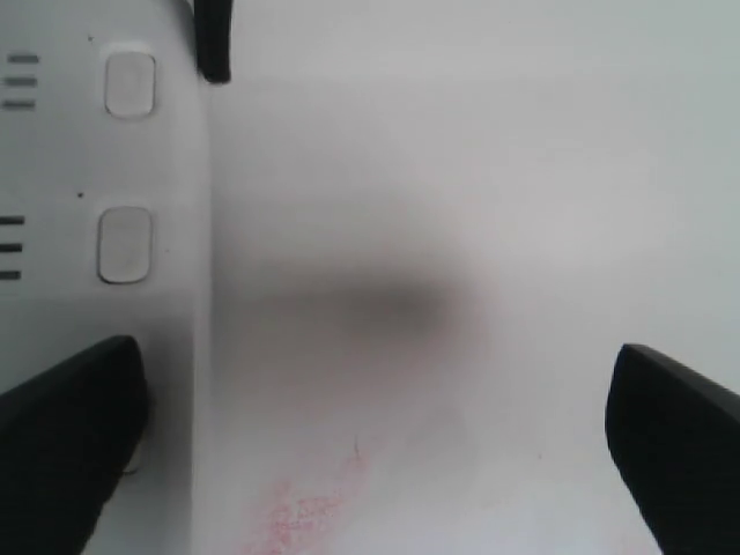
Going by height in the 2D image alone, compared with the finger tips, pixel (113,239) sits higher.
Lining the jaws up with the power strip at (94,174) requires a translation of 61 mm left and 46 mm up.
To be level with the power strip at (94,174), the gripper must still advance 24 mm.
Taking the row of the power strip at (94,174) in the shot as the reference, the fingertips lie below it.
